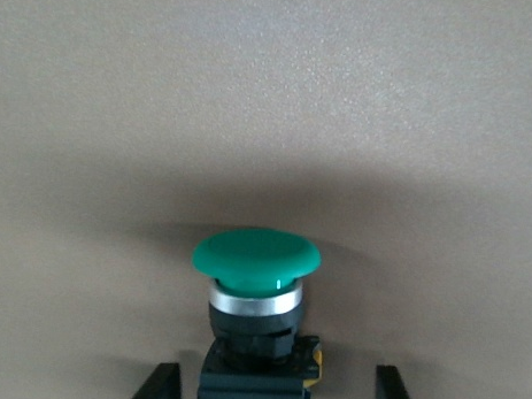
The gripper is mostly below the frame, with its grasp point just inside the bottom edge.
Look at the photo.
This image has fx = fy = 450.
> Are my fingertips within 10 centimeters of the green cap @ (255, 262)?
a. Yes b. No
a
